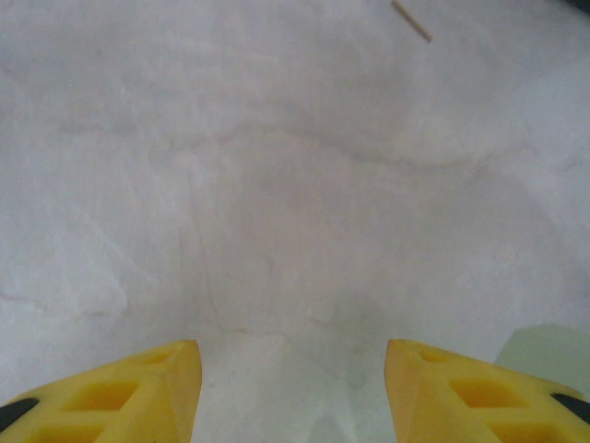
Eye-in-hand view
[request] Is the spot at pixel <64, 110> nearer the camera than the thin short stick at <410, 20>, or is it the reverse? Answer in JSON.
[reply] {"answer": "spot at pixel <64, 110>"}
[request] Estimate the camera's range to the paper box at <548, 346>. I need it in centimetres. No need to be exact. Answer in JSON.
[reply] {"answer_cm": 28}
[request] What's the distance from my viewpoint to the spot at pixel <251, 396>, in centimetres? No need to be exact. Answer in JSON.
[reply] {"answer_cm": 19}
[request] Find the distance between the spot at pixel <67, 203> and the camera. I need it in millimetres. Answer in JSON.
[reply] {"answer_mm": 170}
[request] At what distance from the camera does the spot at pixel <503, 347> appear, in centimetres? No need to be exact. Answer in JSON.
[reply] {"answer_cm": 26}
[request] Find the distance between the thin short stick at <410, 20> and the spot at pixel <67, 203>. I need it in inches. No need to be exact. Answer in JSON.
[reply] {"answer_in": 10}
